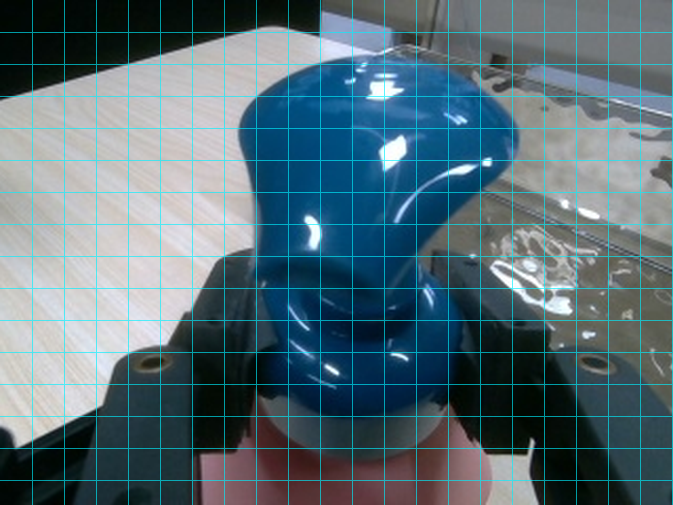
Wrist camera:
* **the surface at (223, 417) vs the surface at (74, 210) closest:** the surface at (223, 417)
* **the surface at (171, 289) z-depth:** 0.26 meters
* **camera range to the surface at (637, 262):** 0.18 meters
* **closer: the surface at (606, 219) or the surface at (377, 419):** the surface at (377, 419)
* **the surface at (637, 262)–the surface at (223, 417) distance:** 0.17 meters
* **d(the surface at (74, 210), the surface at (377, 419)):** 0.31 meters
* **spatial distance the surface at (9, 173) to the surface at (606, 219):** 0.45 meters
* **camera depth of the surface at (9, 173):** 0.34 meters
